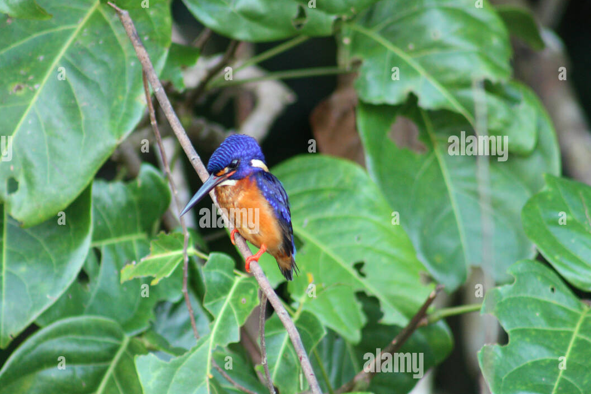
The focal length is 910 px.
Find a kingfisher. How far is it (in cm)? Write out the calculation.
Position in the image: (251, 200)
Opposite edges: (221, 144), (291, 279)
Apparent size = sqrt((291 - 221)^2 + (279 - 144)^2) = 152 px
True size: about 11.9 cm
Depth = focal length * true size / apparent size = 910 * 11.9 / 152 = 71.2 cm
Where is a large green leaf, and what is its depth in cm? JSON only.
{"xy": [37, 104], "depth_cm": 75.6}
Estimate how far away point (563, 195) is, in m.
0.784
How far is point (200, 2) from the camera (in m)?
0.844
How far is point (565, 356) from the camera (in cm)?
71.1
